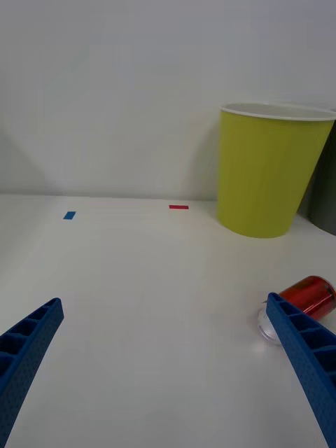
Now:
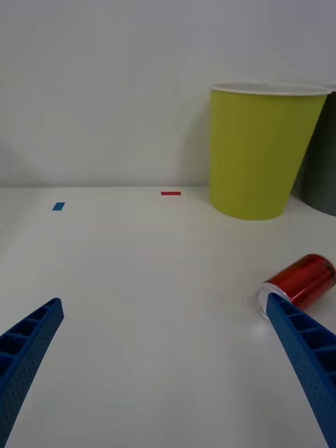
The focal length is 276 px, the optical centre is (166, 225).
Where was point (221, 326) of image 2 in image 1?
[220, 342]
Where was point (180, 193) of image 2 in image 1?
[188, 207]
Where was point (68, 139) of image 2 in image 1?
[82, 151]
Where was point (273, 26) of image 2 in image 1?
[284, 52]
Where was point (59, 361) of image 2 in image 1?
[62, 367]
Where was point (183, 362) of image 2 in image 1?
[180, 375]
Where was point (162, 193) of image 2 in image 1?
[170, 206]
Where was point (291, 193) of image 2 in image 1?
[298, 213]
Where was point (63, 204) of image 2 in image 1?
[74, 213]
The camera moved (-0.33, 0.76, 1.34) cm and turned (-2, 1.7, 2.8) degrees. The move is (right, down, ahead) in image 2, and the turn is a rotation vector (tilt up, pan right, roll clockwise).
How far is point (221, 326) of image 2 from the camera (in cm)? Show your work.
In image 1: (220, 342)
Lens distortion: small
With the camera's turn undone = (220, 342) rotated by (2, -1.7, -2.8) degrees = (216, 328)
Parallax in x = 216 − 221 = -5 px, too small to triangulate
Estimated depth ≈ 32.1 cm
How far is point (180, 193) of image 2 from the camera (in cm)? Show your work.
In image 1: (188, 207)
Lens distortion: small
With the camera's turn undone = (188, 207) rotated by (2, -1.7, -2.8) degrees = (179, 196)
Parallax in y = 196 − 193 = 3 px, too small to triangulate
Estimated depth ≈ 64.0 cm
